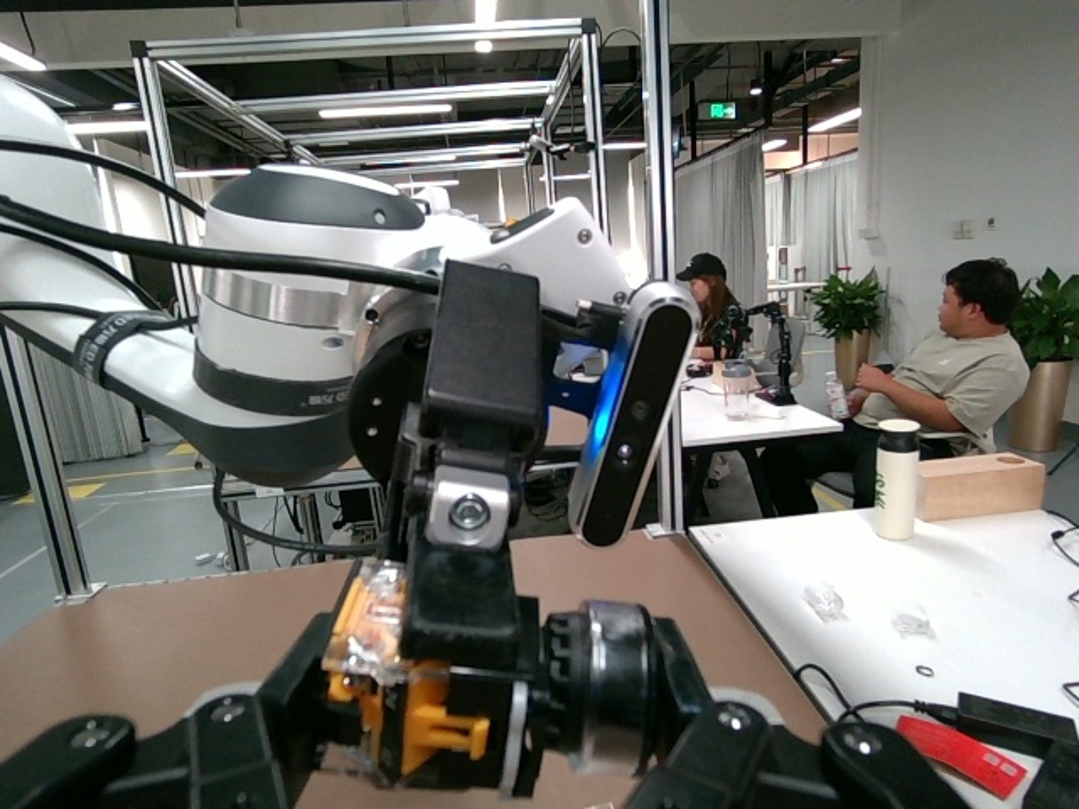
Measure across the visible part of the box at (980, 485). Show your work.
Real size ≈ 12.3 cm
Opposite edges: (977, 455), (983, 515)
Apparent size = √((983 − 977)² + (515 − 455)²) = 60 px
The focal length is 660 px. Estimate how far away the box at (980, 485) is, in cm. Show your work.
Distance from the camera = focal length × real size ÷ apparent size = 660 × 12.3 ÷ 60 = 135.3 cm
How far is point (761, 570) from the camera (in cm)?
112.9
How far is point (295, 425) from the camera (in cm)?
29.2
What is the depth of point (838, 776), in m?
0.096
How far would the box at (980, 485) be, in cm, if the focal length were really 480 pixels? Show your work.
Distance from the camera = focal length × real size ÷ apparent size = 480 × 12.3 ÷ 60 = 98.4 cm
